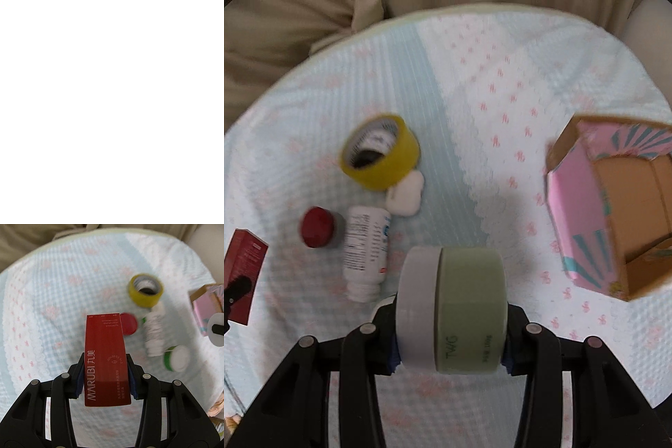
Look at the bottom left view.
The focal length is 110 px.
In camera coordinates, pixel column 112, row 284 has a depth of 0.29 m.
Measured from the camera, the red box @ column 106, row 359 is 0.09 m away.
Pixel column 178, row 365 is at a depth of 0.22 m.
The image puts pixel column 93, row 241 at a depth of 0.32 m.
